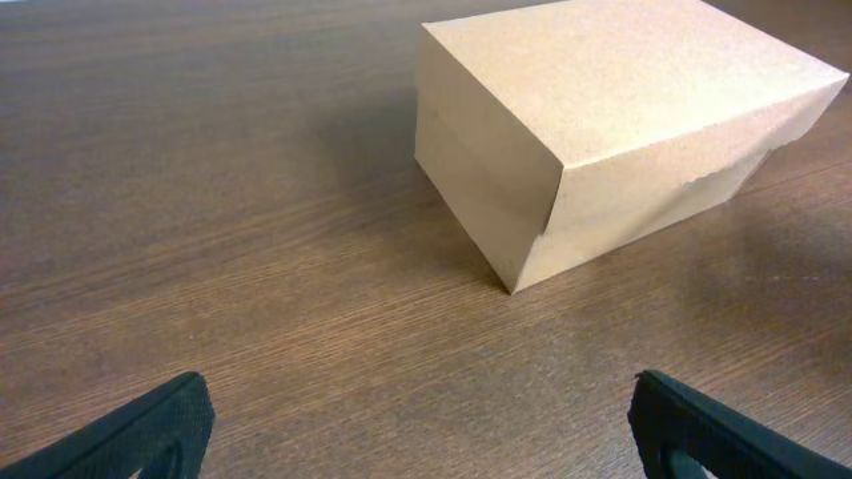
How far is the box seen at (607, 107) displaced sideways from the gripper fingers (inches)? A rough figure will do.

Right 3 in.

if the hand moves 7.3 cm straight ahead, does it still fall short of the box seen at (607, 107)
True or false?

True.

